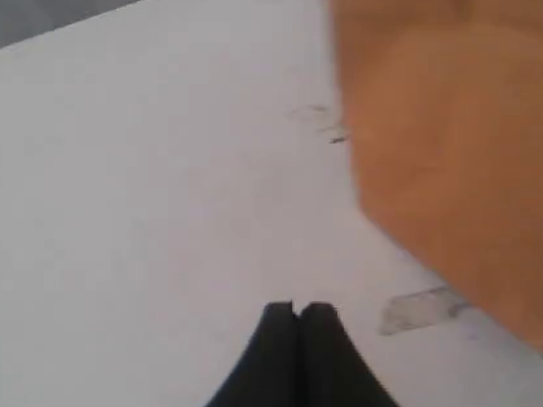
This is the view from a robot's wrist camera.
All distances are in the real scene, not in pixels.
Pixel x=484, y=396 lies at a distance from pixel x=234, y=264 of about 15.5 centimeters.
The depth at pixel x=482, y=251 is 29.4 centimeters.
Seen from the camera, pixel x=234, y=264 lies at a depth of 38.3 centimeters.
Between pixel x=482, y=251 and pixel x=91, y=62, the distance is 38.3 centimeters.
